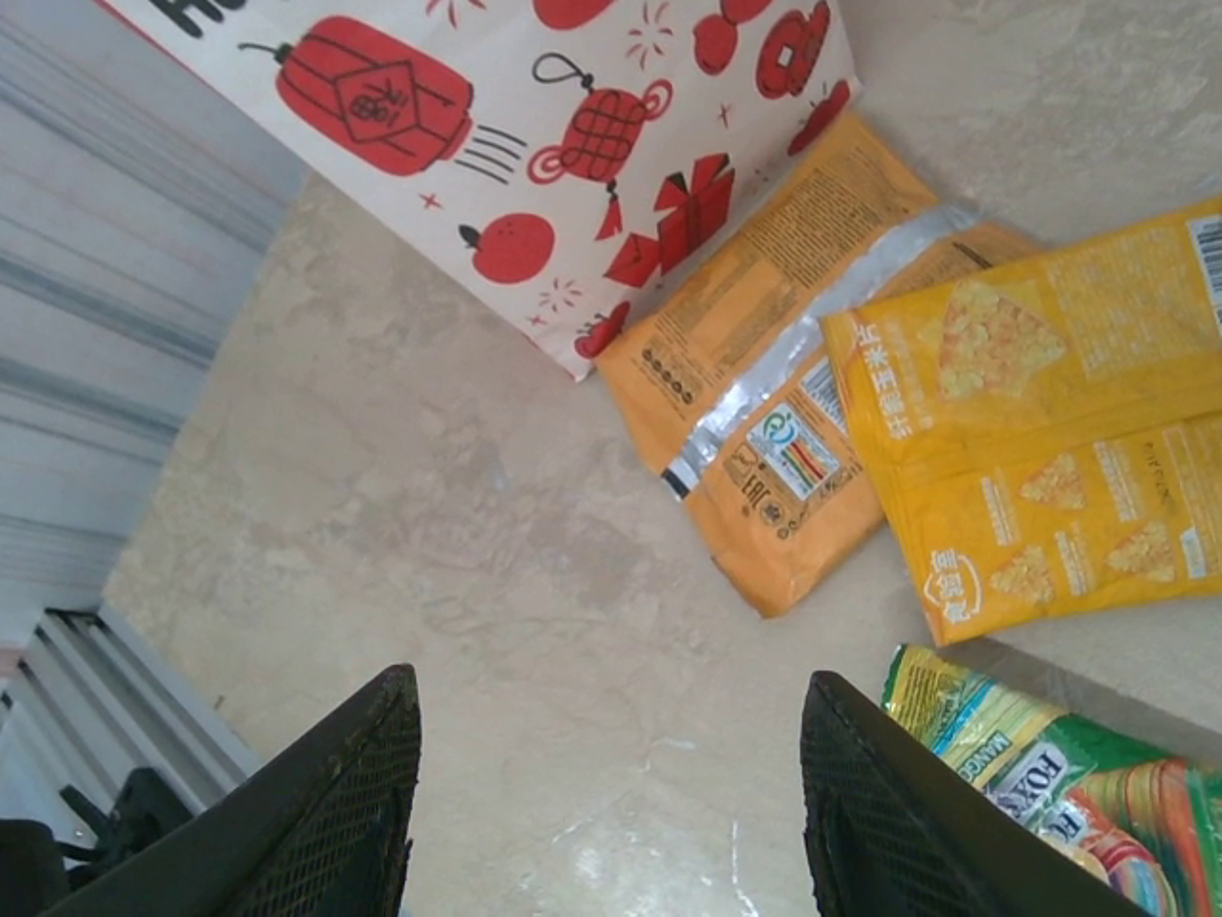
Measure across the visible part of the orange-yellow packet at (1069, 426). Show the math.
Physical size ~ 12.2 cm
Opposite edges: (1019, 262), (1123, 602)
Size in the image = sqrt((1123 - 1019)**2 + (602 - 262)**2) = 356 px
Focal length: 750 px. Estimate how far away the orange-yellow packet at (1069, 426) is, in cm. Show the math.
Distance from the camera = focal length * physical size / size in the image = 750 * 12.2 / 356 = 25.7 cm
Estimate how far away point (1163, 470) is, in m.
0.241
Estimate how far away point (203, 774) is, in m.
0.479
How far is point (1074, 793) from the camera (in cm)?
22.8
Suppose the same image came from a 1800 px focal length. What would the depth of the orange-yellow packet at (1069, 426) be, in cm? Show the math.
Distance from the camera = focal length * physical size / size in the image = 1800 * 12.2 / 356 = 61.7 cm
